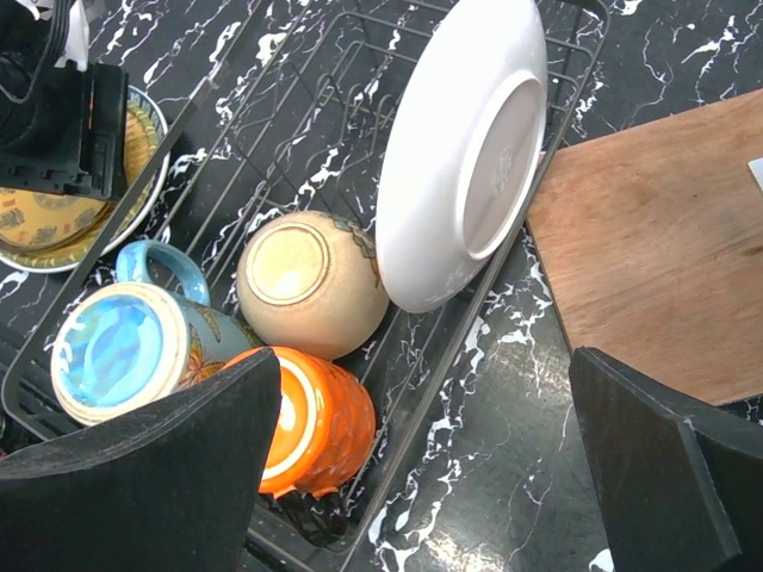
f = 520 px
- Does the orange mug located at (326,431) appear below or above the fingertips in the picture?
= below
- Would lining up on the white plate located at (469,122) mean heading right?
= yes
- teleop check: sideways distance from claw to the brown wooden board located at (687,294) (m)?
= right 0.185
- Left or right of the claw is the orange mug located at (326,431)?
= left
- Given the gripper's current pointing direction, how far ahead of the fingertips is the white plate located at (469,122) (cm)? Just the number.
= 14.5
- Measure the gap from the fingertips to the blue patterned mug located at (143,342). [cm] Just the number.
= 21.0
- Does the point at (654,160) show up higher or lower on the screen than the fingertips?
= higher
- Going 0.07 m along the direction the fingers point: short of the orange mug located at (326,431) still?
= no
